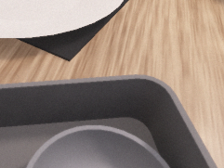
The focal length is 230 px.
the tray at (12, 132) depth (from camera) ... 15.4 centimetres
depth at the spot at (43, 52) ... 22.2 centimetres
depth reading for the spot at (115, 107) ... 16.9 centimetres
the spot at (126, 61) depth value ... 23.0 centimetres
